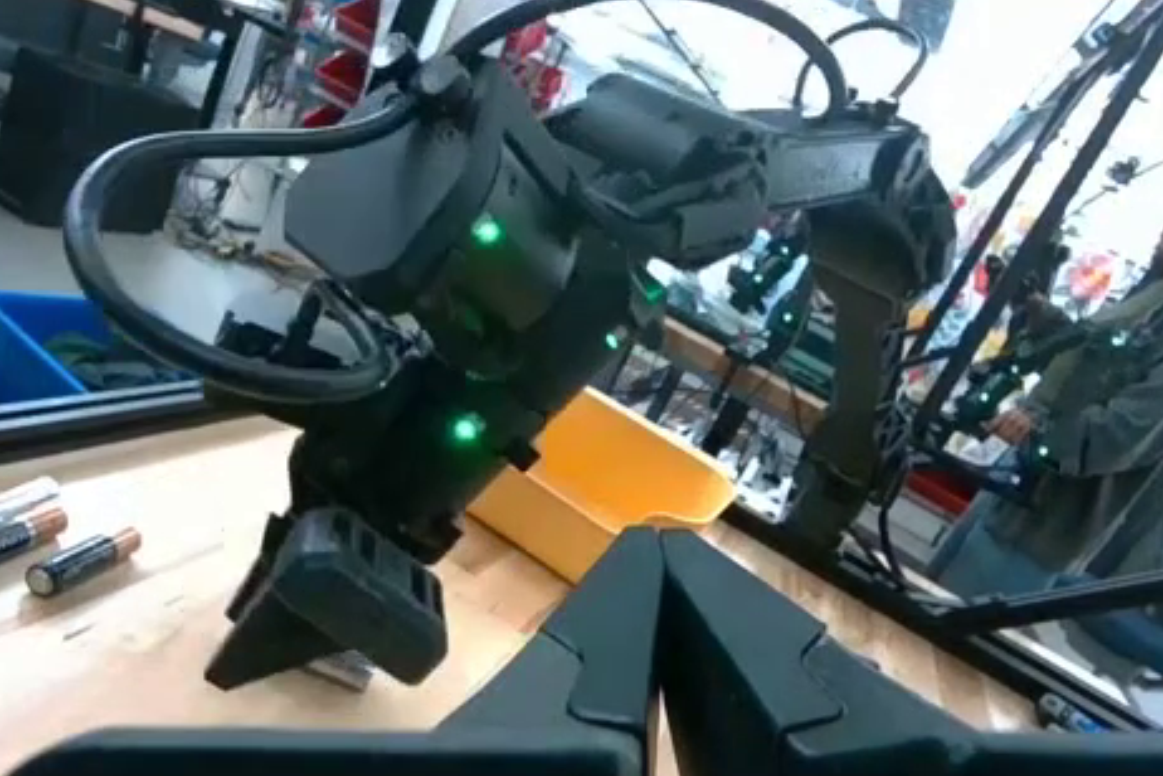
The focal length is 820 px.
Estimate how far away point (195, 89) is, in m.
3.922
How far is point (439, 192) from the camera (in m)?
0.224
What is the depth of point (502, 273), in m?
0.249
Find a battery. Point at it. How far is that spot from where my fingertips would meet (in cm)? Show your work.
Where the fingertips would meet: pixel (667, 569), depth: about 11.0 cm
Battery: pixel (101, 550), depth: about 33.6 cm
Forward = object depth - fingertip depth = 33.6 - 11.0 = 22.6 cm
Right of the fingertips: about -21.4 cm
Down from the fingertips: about 3.2 cm
Straight-line distance = sqrt(forward^2 + right^2 + down^2) = sqrt(22.6^2 + (-21.4)^2 + 3.2^2) = 31.3 cm
